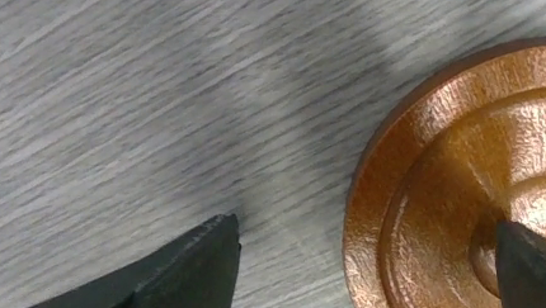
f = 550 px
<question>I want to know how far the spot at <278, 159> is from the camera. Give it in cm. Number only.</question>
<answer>14.9</answer>
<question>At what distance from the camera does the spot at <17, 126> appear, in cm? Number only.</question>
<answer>15.7</answer>
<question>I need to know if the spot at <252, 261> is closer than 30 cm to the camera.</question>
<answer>Yes</answer>
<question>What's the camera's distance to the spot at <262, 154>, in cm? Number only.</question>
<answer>14.9</answer>
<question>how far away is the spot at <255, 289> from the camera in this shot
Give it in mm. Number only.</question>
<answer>165</answer>
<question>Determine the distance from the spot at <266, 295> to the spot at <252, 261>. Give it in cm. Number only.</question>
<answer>1.2</answer>
